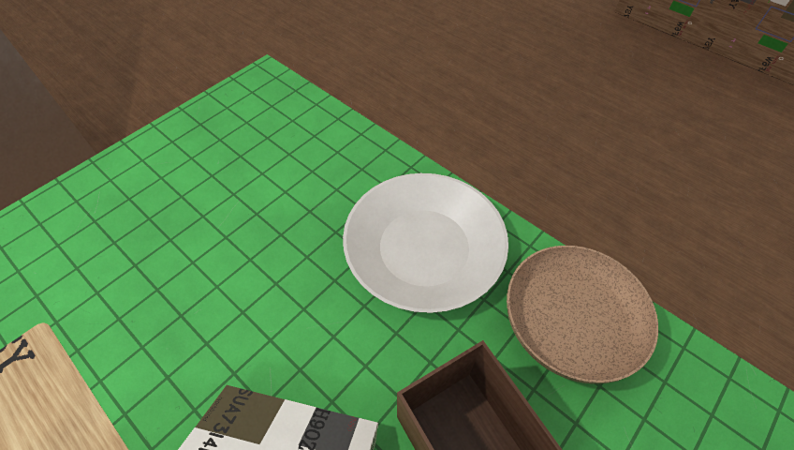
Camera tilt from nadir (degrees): 35
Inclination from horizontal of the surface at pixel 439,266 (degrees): 0
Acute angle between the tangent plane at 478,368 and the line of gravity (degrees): 0
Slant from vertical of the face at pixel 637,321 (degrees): 41
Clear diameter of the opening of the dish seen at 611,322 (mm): 113
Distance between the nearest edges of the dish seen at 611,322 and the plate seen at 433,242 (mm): 10
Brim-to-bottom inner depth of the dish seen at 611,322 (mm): 20
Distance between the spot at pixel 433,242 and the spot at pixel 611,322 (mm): 164
